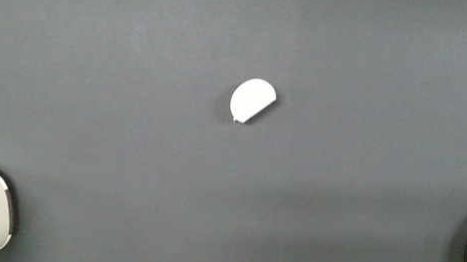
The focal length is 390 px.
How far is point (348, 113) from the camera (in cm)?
53.8
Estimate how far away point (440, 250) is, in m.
0.581
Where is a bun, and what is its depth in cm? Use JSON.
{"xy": [251, 99], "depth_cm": 50.9}
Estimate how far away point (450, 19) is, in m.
0.506
